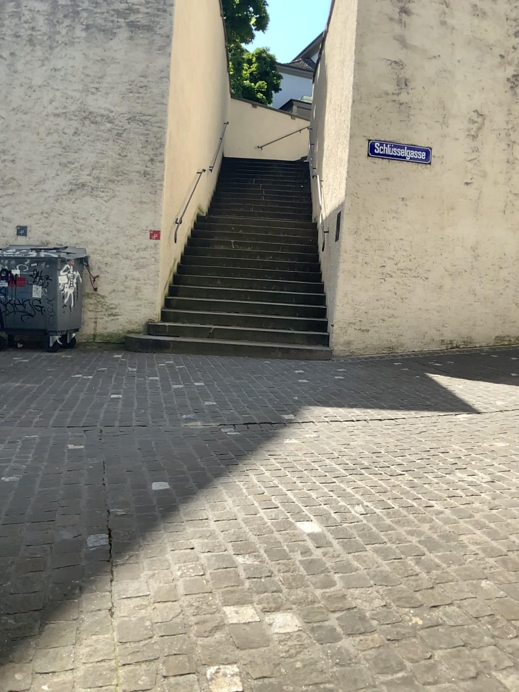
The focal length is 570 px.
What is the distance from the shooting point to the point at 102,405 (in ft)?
15.1

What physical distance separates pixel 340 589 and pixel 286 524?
51 centimetres

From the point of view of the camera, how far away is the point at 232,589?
6.14 ft

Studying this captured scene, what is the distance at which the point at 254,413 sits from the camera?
4551 millimetres

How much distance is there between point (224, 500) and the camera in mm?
2641

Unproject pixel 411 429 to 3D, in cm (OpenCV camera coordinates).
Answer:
(107, 61, 411)

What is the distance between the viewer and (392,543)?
7.43 ft

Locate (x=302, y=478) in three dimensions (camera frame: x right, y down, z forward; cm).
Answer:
(22, 70, 300)

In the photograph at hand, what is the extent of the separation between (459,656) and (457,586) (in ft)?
1.27

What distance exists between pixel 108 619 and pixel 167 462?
5.03ft

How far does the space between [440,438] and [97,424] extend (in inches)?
92.9

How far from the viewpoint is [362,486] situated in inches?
114

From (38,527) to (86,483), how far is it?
511mm

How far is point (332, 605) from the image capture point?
1816mm

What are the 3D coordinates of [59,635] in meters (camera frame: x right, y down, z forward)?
(-0.56, 0.81, 1.59)

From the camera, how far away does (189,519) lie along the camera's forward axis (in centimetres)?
240

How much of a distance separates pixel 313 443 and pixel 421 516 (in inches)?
48.7

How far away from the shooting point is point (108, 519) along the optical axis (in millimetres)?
2359
